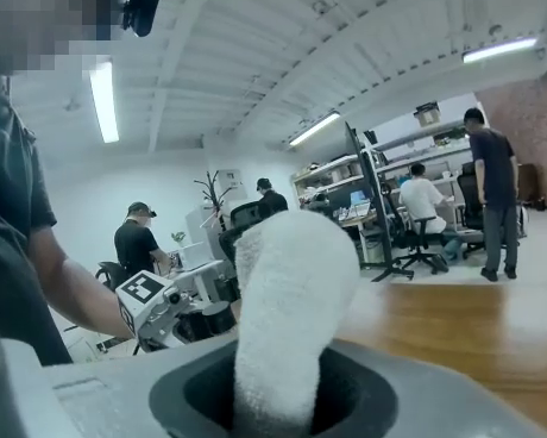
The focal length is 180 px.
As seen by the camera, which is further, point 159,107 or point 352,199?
point 352,199

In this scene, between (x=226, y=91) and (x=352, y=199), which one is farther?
(x=352, y=199)

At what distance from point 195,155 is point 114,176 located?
139.9 centimetres

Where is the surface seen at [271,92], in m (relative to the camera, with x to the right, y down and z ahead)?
(-0.034, -1.895, 2.447)

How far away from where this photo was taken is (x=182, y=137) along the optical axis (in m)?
2.974

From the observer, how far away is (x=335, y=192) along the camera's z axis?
332.7 centimetres

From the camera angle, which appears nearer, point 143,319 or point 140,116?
point 143,319

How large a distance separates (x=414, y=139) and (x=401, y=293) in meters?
3.337

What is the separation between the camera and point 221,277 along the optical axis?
7.306 feet

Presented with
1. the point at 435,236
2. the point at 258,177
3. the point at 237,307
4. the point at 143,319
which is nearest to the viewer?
the point at 143,319

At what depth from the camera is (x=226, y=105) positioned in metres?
2.547

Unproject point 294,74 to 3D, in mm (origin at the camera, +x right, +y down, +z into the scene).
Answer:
(262, -1942, 2102)

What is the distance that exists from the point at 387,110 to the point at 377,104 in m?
0.216

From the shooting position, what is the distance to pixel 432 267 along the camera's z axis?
1.624m

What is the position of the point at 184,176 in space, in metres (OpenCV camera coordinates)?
(-1.494, -0.739, 2.885)

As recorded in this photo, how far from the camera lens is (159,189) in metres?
2.593

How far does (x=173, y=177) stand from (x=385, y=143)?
140.65 inches

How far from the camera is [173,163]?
2816 millimetres

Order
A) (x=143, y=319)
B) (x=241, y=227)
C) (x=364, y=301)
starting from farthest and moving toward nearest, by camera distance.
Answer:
(x=241, y=227) > (x=364, y=301) > (x=143, y=319)

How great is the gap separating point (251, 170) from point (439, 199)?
3.186m

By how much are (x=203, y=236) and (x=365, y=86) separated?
363.3 cm

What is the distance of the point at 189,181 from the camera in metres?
2.910

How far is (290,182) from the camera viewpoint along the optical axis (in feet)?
14.032
